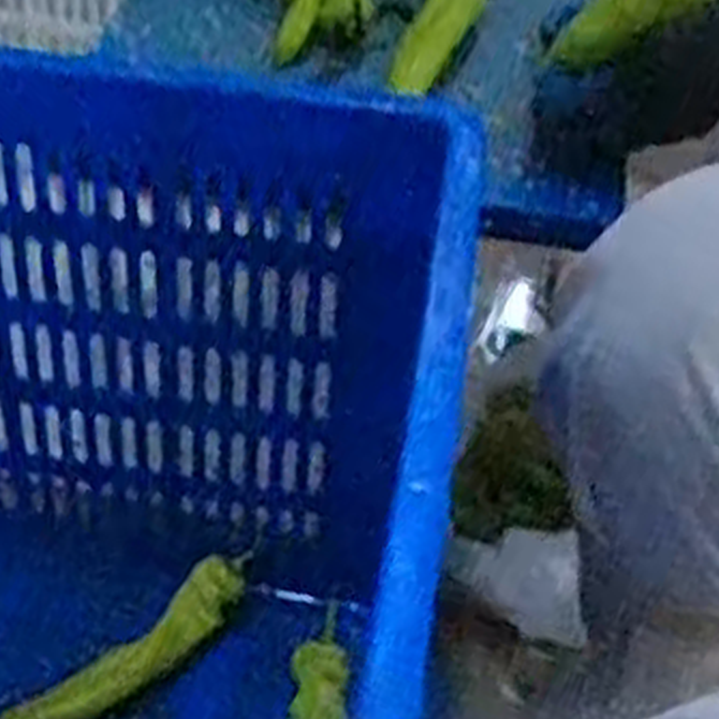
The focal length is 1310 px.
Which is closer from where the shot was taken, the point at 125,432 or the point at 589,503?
the point at 589,503

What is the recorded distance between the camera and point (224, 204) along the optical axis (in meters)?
0.766

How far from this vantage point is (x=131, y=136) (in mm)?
748

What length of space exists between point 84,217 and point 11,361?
0.122 m

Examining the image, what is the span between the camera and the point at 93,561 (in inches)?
36.09

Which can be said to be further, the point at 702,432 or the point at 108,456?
the point at 108,456

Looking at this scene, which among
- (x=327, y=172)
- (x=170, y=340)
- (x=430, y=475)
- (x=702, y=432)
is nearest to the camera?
(x=430, y=475)

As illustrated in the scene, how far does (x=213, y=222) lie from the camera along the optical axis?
2.540 feet

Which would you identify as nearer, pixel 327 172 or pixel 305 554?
pixel 327 172

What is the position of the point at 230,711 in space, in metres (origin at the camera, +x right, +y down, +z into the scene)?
(-0.088, 0.240, 0.876)

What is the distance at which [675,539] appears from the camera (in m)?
0.596

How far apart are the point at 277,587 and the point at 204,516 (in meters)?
0.075

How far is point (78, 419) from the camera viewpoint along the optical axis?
85.7 centimetres

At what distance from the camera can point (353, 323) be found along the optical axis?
81.2 cm

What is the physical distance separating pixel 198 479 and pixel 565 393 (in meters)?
0.365

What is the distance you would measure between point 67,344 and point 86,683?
0.222m

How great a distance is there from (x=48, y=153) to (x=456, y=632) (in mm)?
410

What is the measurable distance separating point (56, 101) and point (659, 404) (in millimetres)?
394

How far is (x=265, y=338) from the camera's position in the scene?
82.0cm

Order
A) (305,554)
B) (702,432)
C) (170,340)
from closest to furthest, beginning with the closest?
(702,432), (170,340), (305,554)

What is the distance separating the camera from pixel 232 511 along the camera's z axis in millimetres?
895

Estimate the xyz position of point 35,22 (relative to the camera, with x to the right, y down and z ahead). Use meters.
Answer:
(-0.307, -0.318, 1.249)

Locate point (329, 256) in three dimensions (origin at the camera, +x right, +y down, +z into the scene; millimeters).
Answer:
(-18, -61, 779)
